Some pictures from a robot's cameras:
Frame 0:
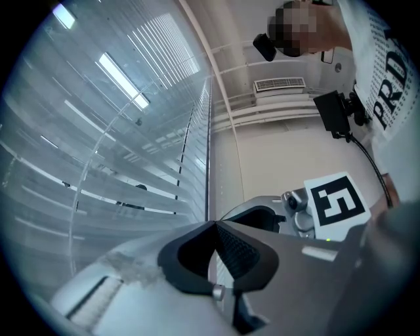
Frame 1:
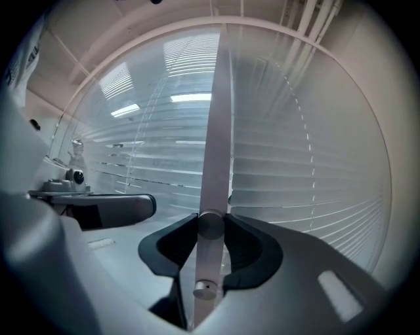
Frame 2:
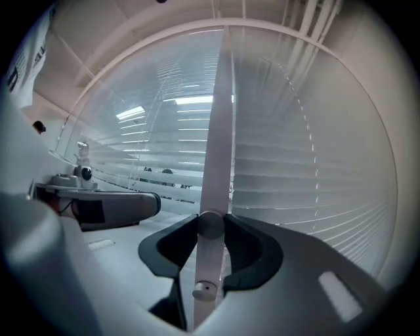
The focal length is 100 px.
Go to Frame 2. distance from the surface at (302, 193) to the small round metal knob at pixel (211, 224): 0.18 m
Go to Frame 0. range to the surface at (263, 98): 1.65 m
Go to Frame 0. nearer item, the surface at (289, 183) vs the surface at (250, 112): the surface at (289, 183)
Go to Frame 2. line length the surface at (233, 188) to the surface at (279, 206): 0.09 m
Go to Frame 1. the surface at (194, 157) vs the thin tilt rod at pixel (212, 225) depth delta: 0.09 m
